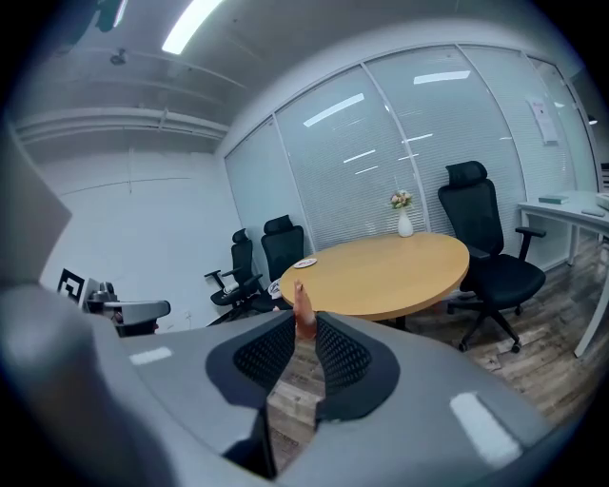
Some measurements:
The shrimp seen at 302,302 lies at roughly 11.1 cm from the camera.
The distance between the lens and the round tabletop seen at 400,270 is 47.1 cm.
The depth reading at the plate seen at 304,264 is 89.1 cm.
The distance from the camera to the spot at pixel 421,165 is 83.9 cm.
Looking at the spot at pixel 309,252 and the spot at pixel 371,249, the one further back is the spot at pixel 309,252.
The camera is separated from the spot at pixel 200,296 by 152.8 cm.
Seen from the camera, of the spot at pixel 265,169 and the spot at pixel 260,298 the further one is the spot at pixel 265,169.
